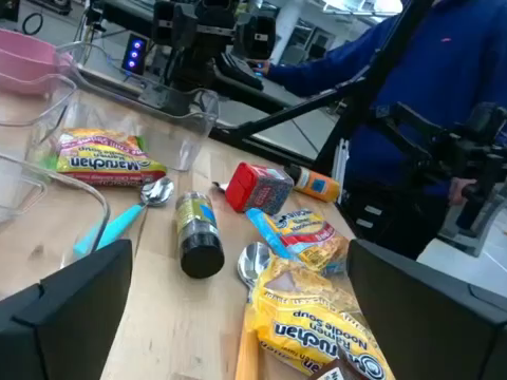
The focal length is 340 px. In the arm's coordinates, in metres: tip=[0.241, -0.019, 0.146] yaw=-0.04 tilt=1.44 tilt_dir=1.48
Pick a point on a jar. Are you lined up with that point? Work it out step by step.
Jar: at (199, 232)
Spot straight below the gripper: below the image
Error right in the image ~ 0.025 m
Error up in the image ~ 0.196 m
Image right, in the arm's axes = (cos(yaw), sin(yaw)) = (cos(-0.04), sin(-0.04)) = (0.999, -0.040)
Image up, in the arm's axes = (-sin(yaw), cos(yaw)) = (0.040, 0.999)
Move = error right * image right + error up * image up = 0.025 * (0.999, -0.040) + 0.196 * (0.040, 0.999) = (0.033, 0.195) m
Target = tip + move = (0.241, -0.019) + (0.033, 0.195) = (0.274, 0.176) m
Length of the move = sqrt(0.033**2 + 0.195**2) = 0.198 m
Lined up (within 0.02 m)? 0.198 >= 0.02, so no
